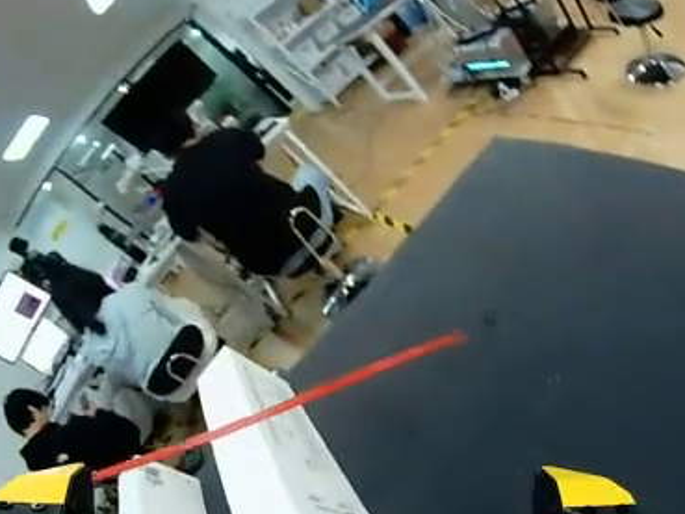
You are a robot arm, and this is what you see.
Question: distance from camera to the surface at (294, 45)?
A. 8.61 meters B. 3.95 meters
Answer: B. 3.95 meters

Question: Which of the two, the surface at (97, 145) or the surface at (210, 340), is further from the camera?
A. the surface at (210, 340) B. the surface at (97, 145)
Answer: B. the surface at (97, 145)

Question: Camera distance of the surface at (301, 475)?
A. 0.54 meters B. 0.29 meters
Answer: B. 0.29 meters

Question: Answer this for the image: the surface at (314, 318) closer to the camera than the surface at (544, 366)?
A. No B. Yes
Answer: A. No

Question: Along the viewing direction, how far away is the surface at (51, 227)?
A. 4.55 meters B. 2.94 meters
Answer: A. 4.55 meters

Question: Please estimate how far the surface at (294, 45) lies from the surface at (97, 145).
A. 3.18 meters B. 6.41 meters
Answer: A. 3.18 meters

